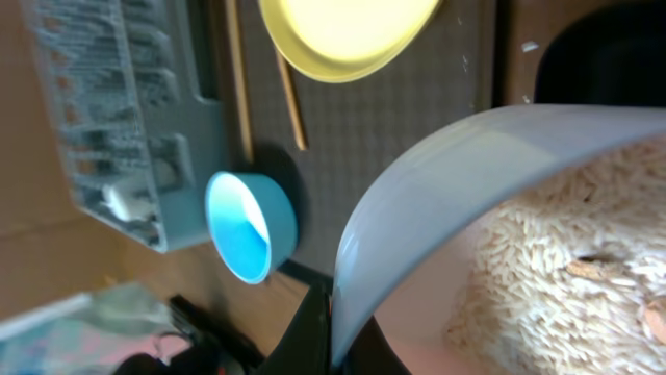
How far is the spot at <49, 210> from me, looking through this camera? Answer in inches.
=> 32.4 in.
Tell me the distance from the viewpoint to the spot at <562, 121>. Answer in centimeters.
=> 7.2 cm.
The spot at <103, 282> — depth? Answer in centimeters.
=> 92.2 cm.
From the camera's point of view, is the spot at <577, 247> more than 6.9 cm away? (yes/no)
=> Yes.
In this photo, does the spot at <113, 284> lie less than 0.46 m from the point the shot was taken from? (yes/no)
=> No.
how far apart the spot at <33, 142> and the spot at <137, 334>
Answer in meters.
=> 0.600 m.
